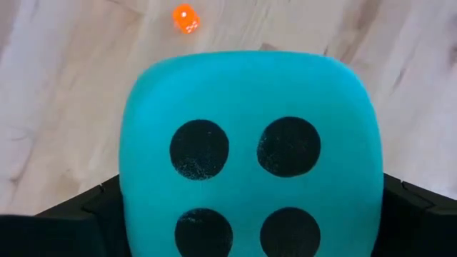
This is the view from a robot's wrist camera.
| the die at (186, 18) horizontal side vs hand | Left |
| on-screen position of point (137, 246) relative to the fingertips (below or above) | Below |
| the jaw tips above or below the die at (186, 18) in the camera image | Below |
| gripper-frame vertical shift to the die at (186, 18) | 7.0 cm up |
